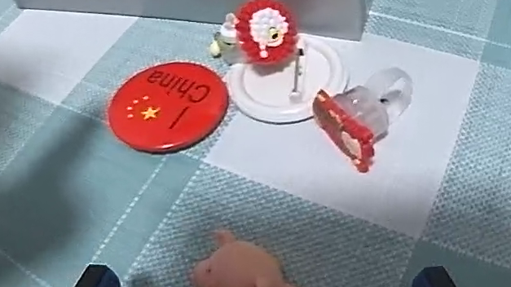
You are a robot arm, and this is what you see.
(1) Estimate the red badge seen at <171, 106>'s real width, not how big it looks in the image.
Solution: Side to side, the width of the red badge seen at <171, 106> is about 42 millimetres.
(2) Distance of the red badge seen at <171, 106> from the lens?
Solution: From the lens, the red badge seen at <171, 106> is about 168 millimetres away.
